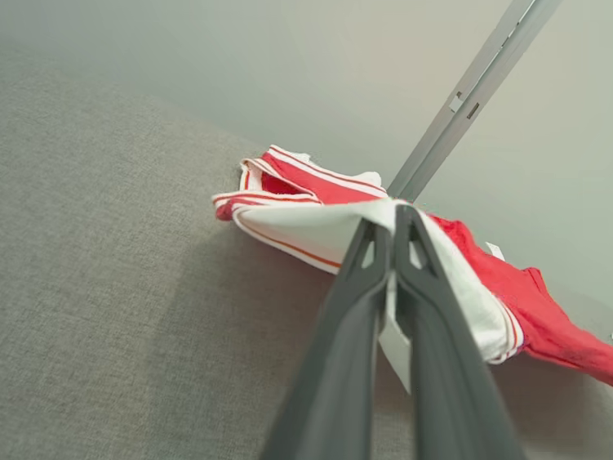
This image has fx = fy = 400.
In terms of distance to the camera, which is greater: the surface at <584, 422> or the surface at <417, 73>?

surface at <417, 73>

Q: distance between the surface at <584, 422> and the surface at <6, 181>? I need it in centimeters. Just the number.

48.8

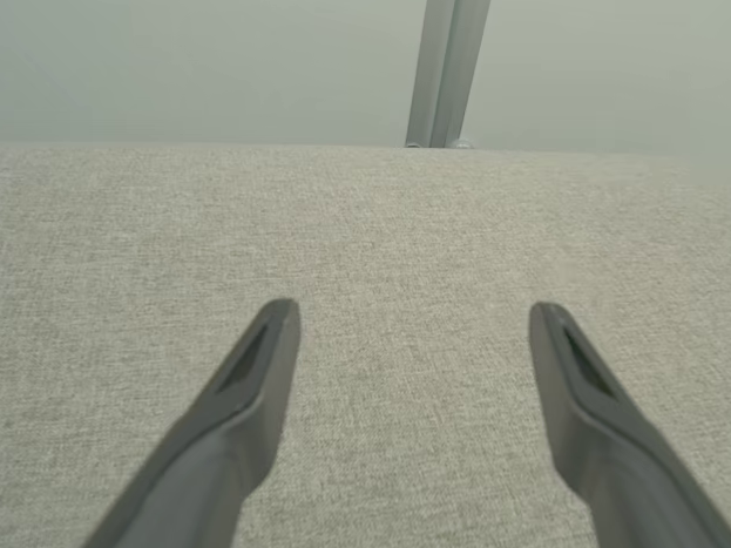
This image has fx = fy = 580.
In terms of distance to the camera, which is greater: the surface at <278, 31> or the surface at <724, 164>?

surface at <278, 31>

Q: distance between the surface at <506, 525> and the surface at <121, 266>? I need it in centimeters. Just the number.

17.2

